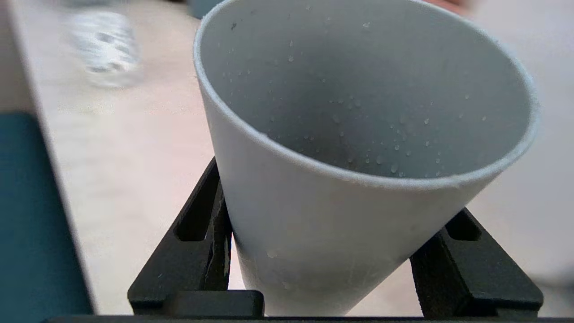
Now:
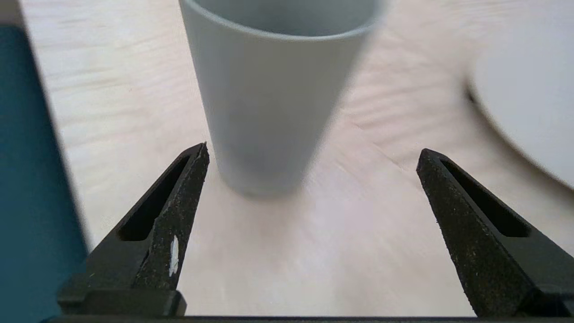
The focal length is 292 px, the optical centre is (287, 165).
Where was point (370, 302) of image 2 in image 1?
out of view
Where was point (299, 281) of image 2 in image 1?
out of view
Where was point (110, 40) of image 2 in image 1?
[114, 153]
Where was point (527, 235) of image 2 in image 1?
on the gripper
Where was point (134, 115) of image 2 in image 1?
[133, 219]
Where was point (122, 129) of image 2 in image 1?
[124, 233]
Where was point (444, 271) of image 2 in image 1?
out of view
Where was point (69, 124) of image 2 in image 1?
[83, 232]
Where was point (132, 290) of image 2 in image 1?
on the gripper
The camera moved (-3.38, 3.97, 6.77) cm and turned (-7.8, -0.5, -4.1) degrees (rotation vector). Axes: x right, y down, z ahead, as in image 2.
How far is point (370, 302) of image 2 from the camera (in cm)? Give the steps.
In image 1: out of view, so can't triangulate
Depth by eye ≈ 15.5 cm
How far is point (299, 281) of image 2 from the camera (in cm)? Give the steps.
In image 1: out of view, so can't triangulate
Depth by eye ≈ 15.7 cm
